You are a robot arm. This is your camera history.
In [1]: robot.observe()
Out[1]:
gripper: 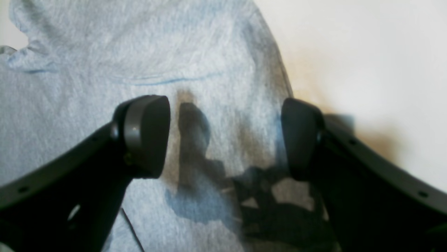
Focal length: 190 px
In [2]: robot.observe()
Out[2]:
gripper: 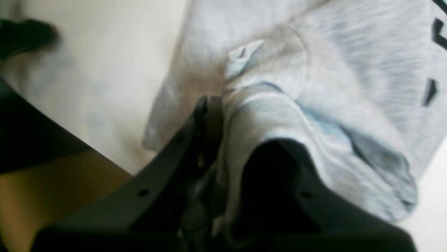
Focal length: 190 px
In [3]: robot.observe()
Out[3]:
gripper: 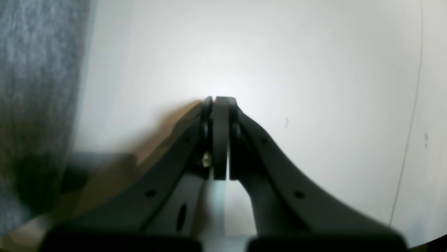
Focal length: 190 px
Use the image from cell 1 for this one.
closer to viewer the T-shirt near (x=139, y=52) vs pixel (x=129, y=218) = The T-shirt near (x=139, y=52)
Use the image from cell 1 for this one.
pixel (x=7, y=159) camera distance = 24.6 centimetres
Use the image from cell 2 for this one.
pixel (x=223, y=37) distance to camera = 19.0 centimetres
